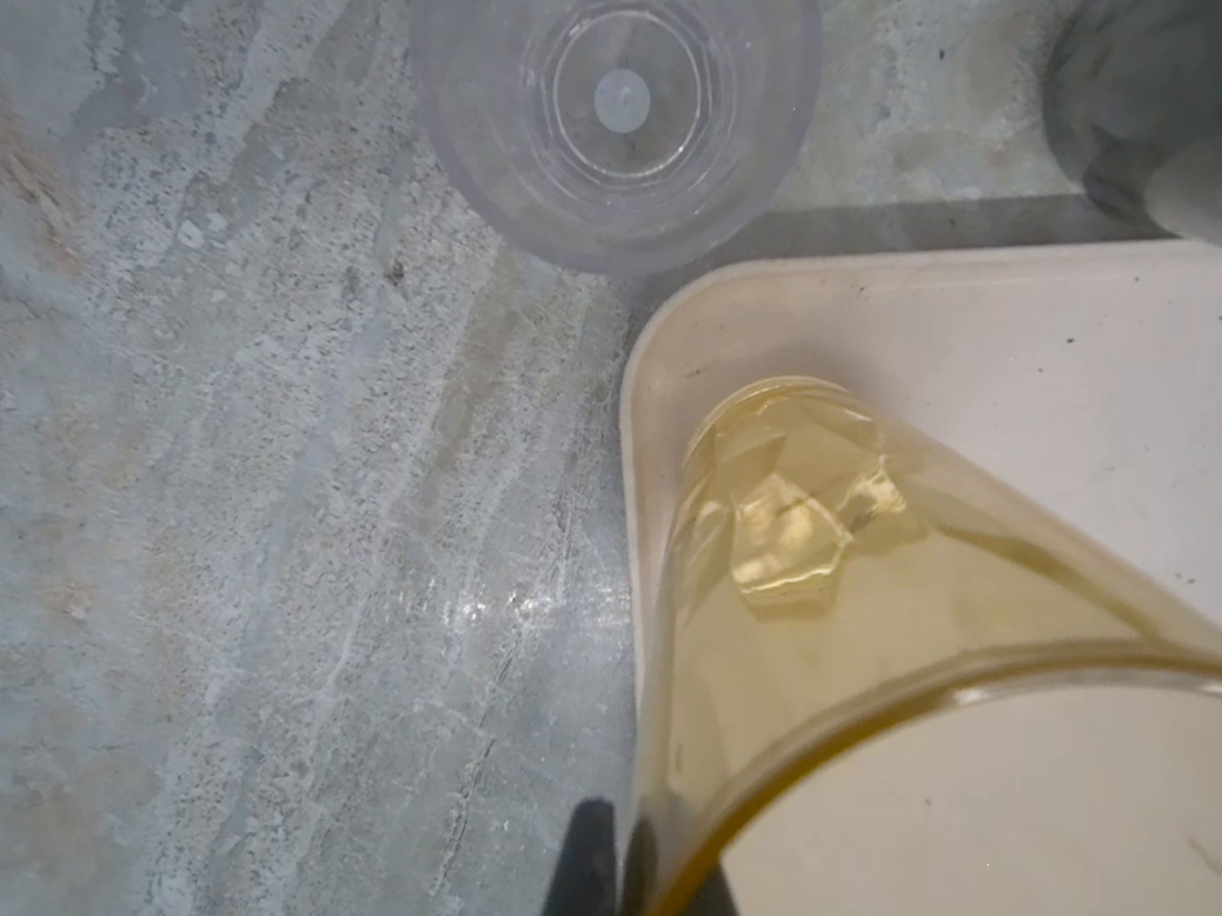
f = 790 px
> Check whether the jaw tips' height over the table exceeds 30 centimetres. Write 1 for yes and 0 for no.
0.
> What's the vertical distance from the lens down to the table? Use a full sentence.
The lens's height over the table is 19.9 centimetres.
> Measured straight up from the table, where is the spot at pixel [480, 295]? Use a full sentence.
The spot at pixel [480, 295] is 0.0 centimetres above the table.
